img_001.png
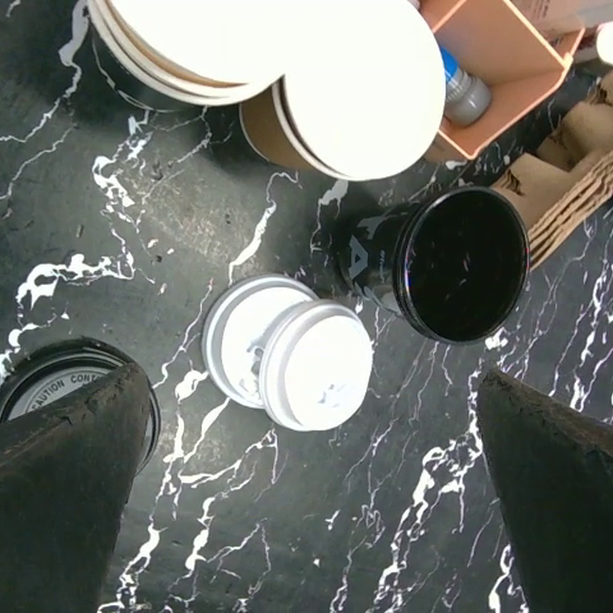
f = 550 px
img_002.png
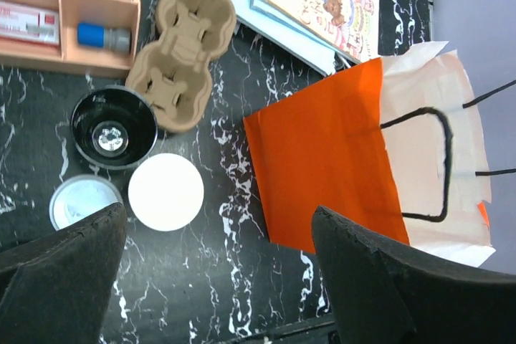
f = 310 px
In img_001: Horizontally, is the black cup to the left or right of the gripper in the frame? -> right
